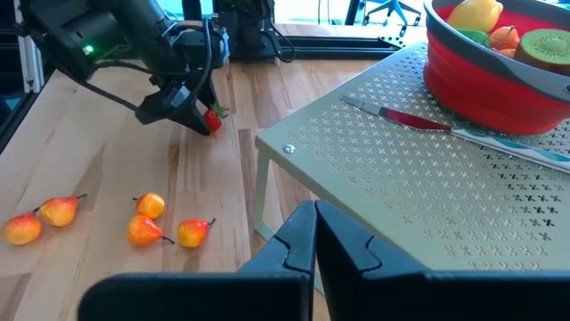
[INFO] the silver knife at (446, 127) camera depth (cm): 27.7
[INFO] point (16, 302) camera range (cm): 27.0
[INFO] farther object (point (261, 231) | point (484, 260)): point (261, 231)
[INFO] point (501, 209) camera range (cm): 22.0
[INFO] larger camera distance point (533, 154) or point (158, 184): point (158, 184)
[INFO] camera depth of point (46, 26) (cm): 26.3
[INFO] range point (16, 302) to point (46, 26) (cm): 26.0
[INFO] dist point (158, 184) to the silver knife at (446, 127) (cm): 34.6
